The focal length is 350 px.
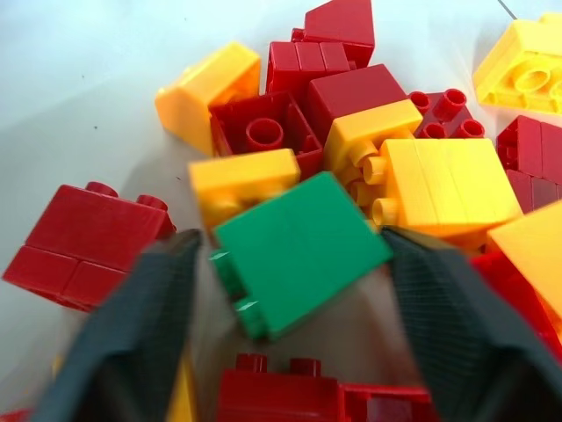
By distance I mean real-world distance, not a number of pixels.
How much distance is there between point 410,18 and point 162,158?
16.0 cm

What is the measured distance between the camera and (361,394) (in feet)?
0.267

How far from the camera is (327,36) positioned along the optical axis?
0.135 m

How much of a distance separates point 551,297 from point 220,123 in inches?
4.10

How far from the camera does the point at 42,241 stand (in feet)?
0.297

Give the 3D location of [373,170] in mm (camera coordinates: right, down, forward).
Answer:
(30, -12, 107)

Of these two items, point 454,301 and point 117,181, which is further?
point 117,181

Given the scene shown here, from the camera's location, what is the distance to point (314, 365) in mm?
95

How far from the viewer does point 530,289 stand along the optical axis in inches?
3.49

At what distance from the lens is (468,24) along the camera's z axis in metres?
0.194

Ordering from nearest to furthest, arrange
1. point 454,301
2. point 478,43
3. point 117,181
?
1. point 454,301
2. point 117,181
3. point 478,43

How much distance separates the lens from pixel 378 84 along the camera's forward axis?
4.83 inches

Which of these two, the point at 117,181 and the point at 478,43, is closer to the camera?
the point at 117,181

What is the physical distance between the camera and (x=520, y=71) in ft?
0.509

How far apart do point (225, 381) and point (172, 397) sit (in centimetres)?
1.4

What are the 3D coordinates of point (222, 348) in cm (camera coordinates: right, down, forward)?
(-1.6, 4.1, 10.3)

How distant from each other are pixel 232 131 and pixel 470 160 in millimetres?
79

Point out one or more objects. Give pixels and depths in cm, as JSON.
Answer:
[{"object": "yellow brick", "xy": [241, 180], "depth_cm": 9.8}, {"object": "green block", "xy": [299, 251], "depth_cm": 8.8}]
